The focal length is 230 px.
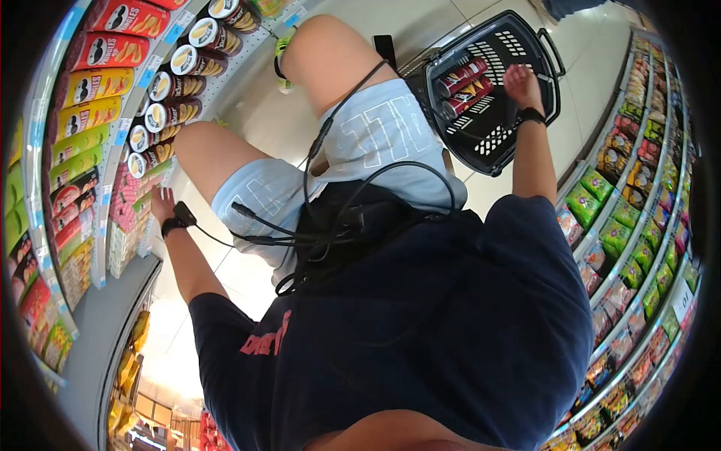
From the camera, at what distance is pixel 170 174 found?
26.54 inches

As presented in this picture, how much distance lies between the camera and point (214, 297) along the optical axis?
0.331 metres

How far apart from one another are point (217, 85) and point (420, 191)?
715 millimetres

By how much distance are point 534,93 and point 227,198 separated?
0.654m

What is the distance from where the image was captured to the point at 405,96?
0.987 ft

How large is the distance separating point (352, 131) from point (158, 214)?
528 millimetres

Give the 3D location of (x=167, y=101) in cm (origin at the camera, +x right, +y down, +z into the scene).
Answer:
(-51.6, -31.1, 41.3)

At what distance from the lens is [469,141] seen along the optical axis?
689 millimetres

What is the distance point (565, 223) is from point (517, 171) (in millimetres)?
1336

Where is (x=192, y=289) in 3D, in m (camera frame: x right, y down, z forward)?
(-0.300, 0.137, 0.330)

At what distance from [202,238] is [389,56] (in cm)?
132.0

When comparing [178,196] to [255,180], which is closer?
[255,180]

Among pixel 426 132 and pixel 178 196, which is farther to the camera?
pixel 178 196

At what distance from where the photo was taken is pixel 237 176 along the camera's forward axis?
34.3 cm

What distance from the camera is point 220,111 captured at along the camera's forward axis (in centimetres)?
68.6

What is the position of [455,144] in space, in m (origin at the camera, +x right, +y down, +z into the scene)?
(0.346, -0.247, 0.724)

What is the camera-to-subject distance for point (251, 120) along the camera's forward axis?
723mm

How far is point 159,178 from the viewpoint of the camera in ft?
2.042

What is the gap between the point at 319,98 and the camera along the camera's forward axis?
0.306 m

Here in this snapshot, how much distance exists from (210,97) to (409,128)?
0.676 m
